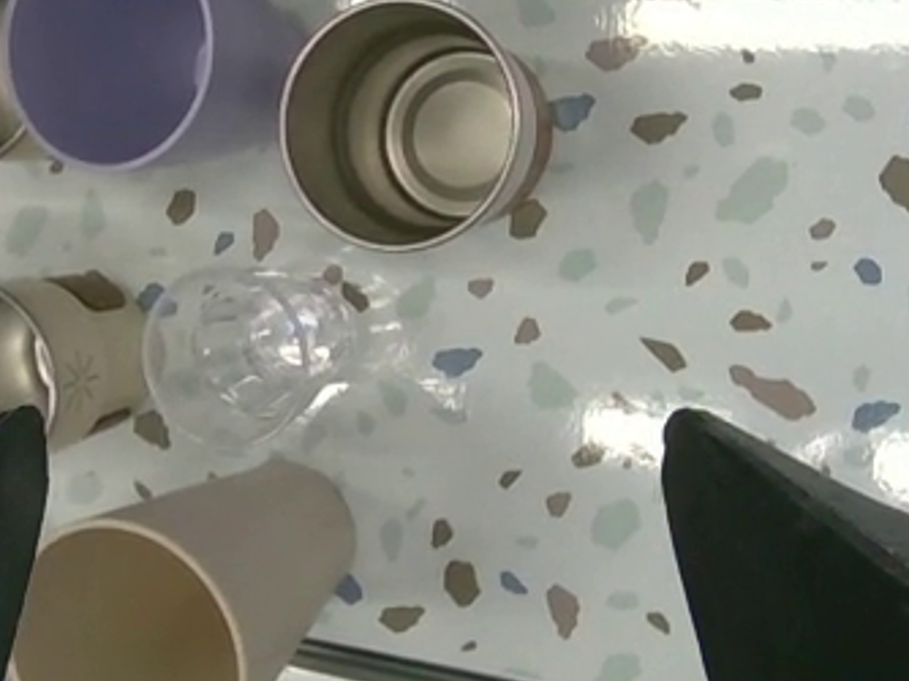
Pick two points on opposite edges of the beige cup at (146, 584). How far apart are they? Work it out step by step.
True size ≈ 8.1 cm
Opposite edges: (65, 529), (279, 674)
Size in the image = √((279 − 65)² + (674 − 529)²) = 258 px
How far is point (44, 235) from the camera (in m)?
0.47
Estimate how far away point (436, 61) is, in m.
0.40
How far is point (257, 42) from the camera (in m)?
0.35
